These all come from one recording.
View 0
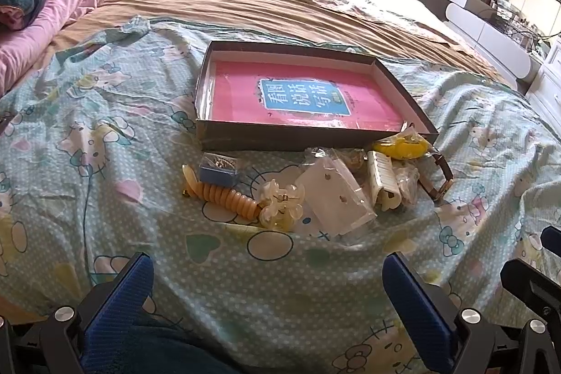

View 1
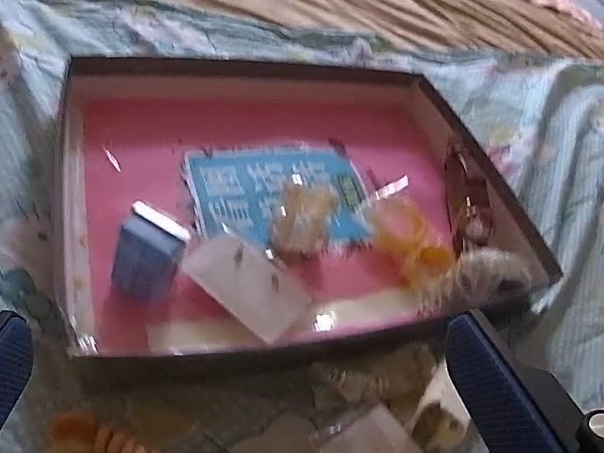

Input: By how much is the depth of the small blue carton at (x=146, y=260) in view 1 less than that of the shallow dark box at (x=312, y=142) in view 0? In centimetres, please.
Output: 6.2 centimetres
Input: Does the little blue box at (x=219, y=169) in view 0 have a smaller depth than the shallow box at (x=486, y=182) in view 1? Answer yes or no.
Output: yes
